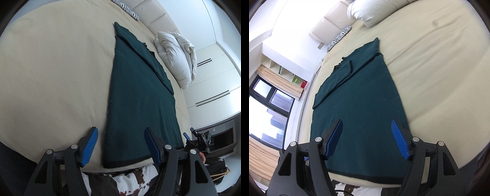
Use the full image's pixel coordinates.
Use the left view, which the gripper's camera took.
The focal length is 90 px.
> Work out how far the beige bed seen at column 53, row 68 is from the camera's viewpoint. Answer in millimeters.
99 mm.
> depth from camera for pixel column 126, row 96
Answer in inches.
7.4 in.
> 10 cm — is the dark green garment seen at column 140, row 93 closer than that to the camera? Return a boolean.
False
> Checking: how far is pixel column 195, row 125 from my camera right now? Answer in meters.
1.410 m.
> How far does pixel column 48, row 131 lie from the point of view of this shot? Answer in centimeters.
7.7 cm.
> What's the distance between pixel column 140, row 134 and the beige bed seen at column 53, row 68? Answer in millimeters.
198 mm.
